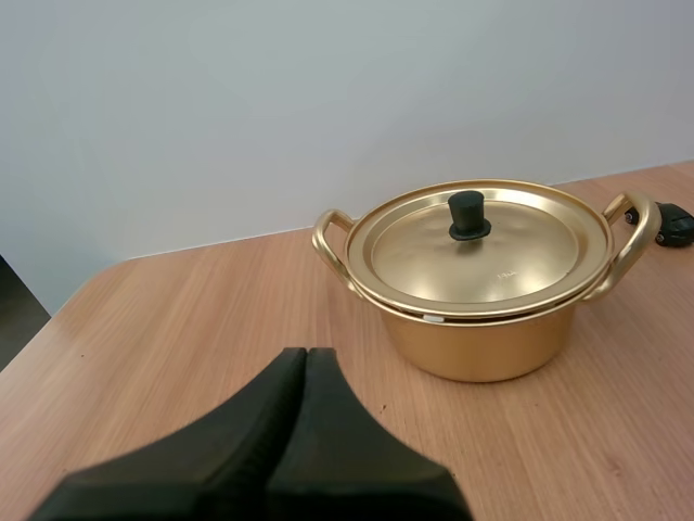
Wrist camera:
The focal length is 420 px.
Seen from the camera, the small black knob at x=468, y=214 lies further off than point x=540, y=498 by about 6 centimetres.
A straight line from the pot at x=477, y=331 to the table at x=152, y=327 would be 30 centimetres long.
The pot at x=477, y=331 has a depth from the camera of 23 centimetres.
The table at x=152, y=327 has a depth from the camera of 39 centimetres.
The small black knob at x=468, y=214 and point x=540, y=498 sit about 16 centimetres from each other.
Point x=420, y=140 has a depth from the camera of 45 centimetres.
